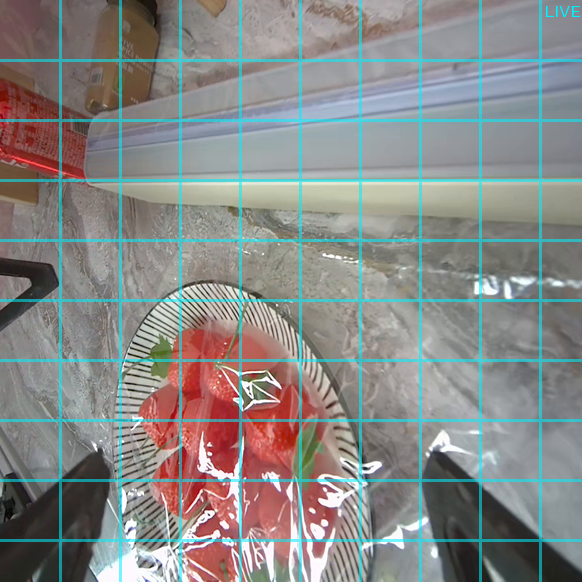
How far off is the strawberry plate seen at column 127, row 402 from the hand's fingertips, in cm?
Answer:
19.6
